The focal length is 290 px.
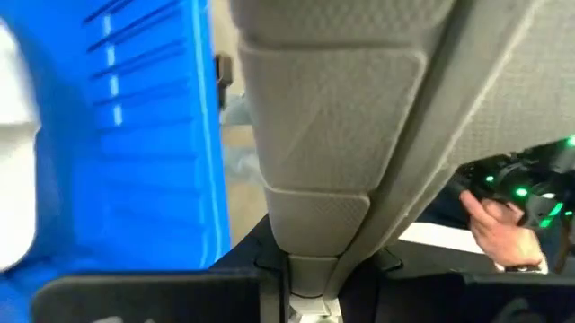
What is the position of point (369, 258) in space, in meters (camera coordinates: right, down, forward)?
(0.018, 0.022, 0.066)

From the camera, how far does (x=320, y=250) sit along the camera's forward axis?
0.072m

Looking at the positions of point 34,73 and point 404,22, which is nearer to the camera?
point 404,22

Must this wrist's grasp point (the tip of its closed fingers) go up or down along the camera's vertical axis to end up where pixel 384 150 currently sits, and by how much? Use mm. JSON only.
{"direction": "up", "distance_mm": 21}

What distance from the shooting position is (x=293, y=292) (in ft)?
0.286

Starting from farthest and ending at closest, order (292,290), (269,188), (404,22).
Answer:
(292,290) > (269,188) > (404,22)

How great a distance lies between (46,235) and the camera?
0.301m

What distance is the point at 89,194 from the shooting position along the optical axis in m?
0.341

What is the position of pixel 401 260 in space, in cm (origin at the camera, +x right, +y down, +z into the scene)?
(2.4, 2.1, 6.3)

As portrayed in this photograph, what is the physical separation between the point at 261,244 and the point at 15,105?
300mm

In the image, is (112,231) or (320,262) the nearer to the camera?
(320,262)

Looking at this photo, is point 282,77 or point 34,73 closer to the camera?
point 282,77

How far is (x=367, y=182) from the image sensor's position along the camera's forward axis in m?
0.055

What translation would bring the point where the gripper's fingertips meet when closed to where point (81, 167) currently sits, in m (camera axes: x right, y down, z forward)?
(-0.251, -0.015, 0.225)

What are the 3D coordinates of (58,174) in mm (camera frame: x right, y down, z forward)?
(-253, 12, 316)

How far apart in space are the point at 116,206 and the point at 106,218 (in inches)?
1.03

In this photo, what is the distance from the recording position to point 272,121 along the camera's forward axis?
4.9 cm

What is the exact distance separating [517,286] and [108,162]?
1.299ft

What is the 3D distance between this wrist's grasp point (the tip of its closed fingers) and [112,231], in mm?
335

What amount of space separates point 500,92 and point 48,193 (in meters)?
0.392

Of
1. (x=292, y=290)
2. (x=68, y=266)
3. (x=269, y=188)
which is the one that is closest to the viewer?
(x=269, y=188)

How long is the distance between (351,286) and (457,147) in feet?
0.152

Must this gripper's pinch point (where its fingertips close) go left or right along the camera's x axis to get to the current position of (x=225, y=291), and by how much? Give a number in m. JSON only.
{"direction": "left", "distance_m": 0.018}

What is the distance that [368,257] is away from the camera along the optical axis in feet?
0.218

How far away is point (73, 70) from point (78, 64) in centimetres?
1.0

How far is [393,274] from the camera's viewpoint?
5.7 cm

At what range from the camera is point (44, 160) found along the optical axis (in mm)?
306
